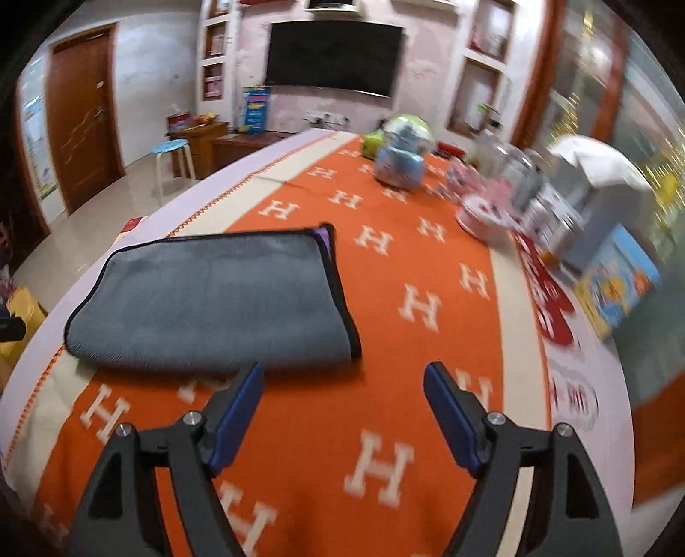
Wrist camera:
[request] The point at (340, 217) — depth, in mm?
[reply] 380 mm
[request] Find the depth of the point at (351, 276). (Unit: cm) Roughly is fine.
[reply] 30 cm
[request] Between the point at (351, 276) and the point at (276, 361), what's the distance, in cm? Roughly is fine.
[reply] 14 cm
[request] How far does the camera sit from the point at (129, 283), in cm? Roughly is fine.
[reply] 22 cm
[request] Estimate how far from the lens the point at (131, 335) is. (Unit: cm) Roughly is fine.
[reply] 18 cm
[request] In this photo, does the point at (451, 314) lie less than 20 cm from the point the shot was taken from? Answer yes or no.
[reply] no
